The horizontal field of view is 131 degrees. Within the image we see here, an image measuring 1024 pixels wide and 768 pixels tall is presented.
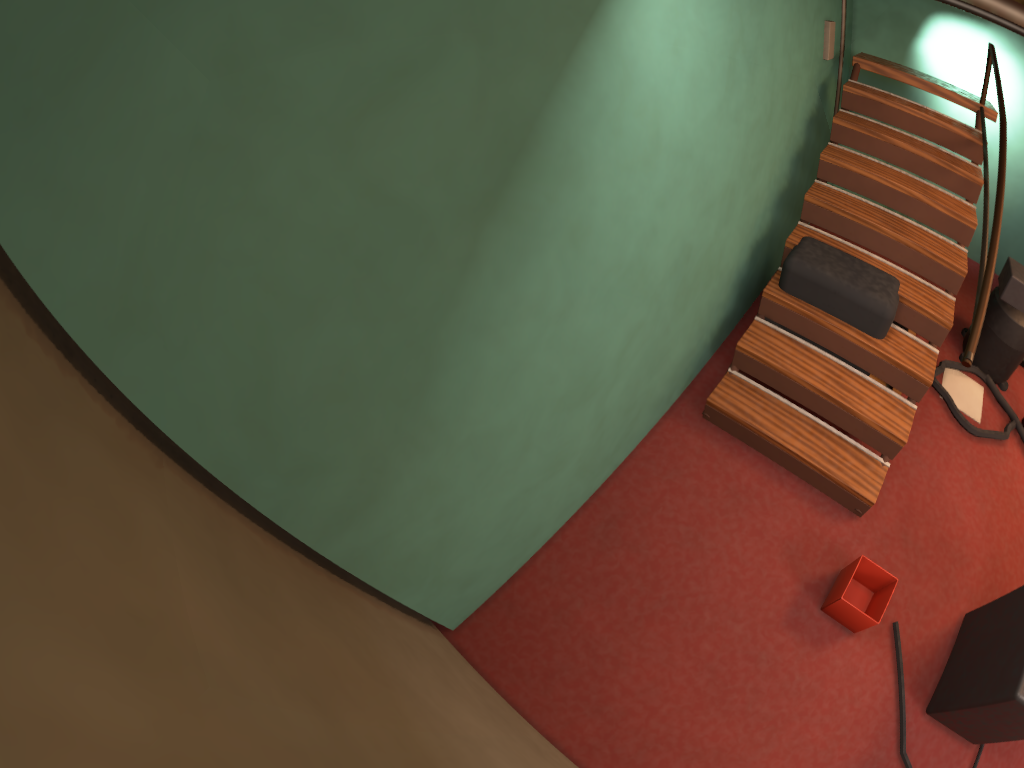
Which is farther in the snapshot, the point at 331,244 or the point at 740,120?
the point at 740,120

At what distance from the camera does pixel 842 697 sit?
4.799ft

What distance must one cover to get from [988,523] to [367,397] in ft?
12.232

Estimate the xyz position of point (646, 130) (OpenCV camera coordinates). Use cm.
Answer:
(45.4, -85.5, 129.9)

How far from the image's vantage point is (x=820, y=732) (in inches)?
54.58

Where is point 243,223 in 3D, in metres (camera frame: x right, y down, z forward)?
(-0.473, -0.282, 0.656)

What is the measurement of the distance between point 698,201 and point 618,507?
1713mm

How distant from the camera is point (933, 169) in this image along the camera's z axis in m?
1.878

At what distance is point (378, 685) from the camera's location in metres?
0.869

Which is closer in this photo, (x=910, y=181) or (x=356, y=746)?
(x=356, y=746)

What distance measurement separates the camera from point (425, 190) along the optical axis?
89.1cm

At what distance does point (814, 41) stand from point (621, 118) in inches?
104.73

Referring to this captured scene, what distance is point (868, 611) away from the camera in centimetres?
166.5

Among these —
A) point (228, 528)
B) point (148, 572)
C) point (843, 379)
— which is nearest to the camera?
point (148, 572)

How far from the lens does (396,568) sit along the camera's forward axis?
1512 mm

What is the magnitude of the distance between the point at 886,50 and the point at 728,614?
5.555 meters

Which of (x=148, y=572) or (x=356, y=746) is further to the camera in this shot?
(x=356, y=746)

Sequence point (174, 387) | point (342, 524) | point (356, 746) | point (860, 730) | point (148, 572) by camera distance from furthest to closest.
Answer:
point (860, 730)
point (342, 524)
point (174, 387)
point (356, 746)
point (148, 572)

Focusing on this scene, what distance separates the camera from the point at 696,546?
2.241 m

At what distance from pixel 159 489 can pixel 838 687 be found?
9.409 feet

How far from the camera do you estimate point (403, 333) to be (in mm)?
1047

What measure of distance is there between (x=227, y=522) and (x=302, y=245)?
0.650 metres

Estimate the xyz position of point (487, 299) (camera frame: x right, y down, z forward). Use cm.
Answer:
(-6.6, -22.8, 119.3)
